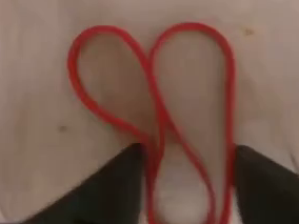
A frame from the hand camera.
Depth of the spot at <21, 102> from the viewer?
103 mm.
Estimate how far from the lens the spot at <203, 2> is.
94 mm.
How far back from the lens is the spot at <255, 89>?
99 mm.
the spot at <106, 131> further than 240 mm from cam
No.
